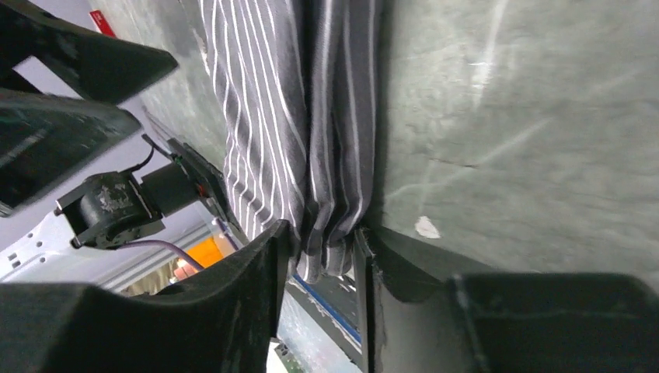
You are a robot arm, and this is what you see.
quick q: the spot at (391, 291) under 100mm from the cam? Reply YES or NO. YES
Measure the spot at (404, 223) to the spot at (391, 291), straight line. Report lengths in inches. 2.2in
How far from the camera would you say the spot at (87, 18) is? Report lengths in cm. 55.9cm
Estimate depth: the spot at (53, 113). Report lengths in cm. 16.0cm
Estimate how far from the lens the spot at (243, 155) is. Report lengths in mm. 174mm
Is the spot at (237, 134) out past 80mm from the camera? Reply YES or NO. YES
